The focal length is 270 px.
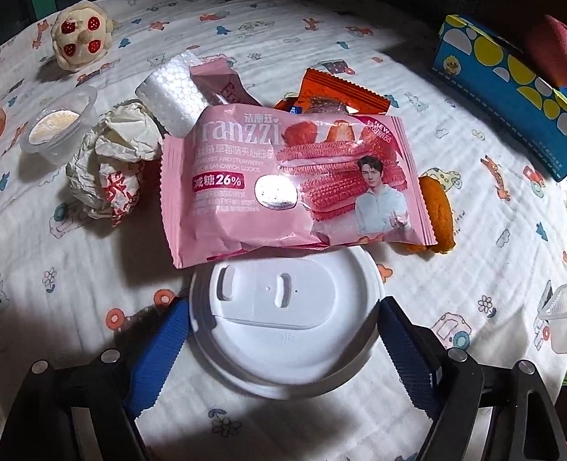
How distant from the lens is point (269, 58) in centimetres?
23.1

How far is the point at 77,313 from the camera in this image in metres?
0.11

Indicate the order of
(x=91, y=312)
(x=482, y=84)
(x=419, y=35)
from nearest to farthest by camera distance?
(x=91, y=312) < (x=482, y=84) < (x=419, y=35)

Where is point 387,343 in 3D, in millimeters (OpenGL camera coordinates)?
(43, -47, -101)

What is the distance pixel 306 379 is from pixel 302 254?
5.4 centimetres

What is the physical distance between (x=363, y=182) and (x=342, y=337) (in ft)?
0.23

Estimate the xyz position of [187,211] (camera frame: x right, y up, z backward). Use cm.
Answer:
(-3.7, 0.7, -10.2)

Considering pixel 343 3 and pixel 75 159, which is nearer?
pixel 75 159

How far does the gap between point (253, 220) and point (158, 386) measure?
0.07 metres

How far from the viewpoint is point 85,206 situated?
129mm

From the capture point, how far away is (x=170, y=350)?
0.09m

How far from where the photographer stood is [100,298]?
119 millimetres

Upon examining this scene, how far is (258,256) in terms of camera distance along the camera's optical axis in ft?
0.39

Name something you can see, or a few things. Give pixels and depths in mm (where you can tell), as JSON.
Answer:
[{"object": "worktop", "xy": [291, 72], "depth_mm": 221}, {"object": "small clear cup", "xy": [59, 129]}, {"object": "blue patterned tissue box", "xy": [510, 80]}, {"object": "white cup lid", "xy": [286, 320], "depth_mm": 107}, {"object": "red apple", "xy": [556, 51]}, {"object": "crumpled paper ball", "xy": [112, 160], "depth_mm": 104}]

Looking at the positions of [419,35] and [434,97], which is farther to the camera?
[419,35]

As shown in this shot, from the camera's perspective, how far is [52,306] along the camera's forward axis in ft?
0.36

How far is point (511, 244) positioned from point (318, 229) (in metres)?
0.16

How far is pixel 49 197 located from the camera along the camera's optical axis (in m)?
0.14
